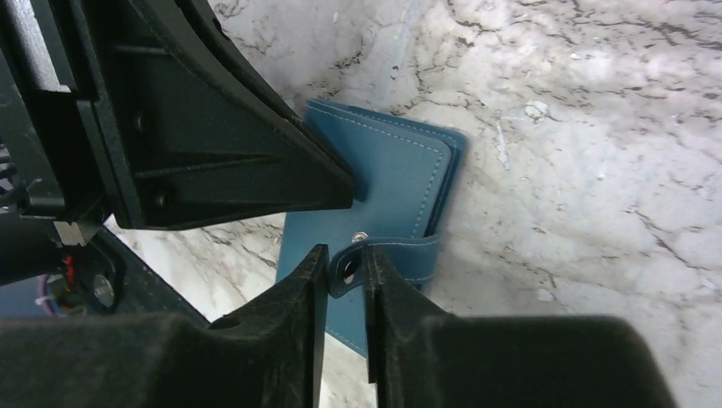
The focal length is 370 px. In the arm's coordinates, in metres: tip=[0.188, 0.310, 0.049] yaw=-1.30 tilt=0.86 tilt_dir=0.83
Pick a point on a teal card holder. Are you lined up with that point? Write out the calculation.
Teal card holder: at (400, 170)
Spot straight below the gripper: (346, 251)
Offset right in the image: about 0.014 m
Offset up in the image: about 0.032 m
Image right, in the arm's axes = (cos(yaw), sin(yaw)) = (cos(-1.30), sin(-1.30)) = (0.267, -0.964)
Image up, in the arm's axes = (-sin(yaw), cos(yaw)) = (0.964, 0.267)
Move = offset right * image right + offset up * image up = 0.014 * (0.267, -0.964) + 0.032 * (0.964, 0.267) = (0.035, -0.005) m
Goal = tip + move = (0.188, 0.310) + (0.035, -0.005) = (0.223, 0.305) m
Length of the move = sqrt(0.035^2 + (-0.005)^2) = 0.035 m
Lined up (within 0.02 m)? 0.035 >= 0.02, so no
